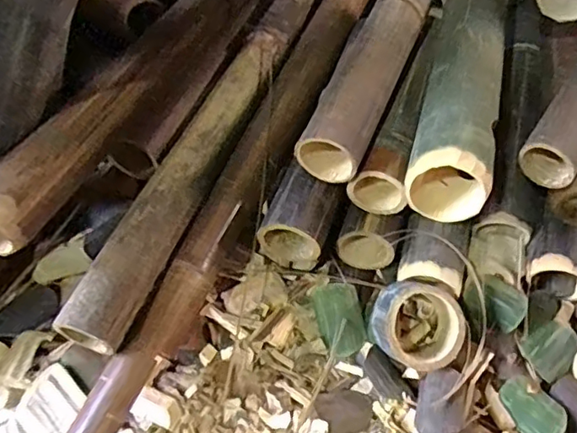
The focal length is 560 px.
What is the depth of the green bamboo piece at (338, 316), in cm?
51.6
